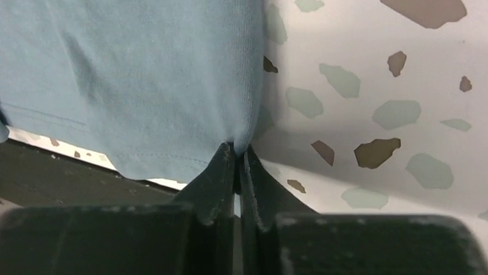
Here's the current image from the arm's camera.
- The blue cloth seen at <116, 42> sideways from the fingers: how far?
- Left: 5.1 centimetres.
- How far should I advance the hand so its fingertips are level with the blue cloth seen at <116, 42>?
- 2.8 centimetres.
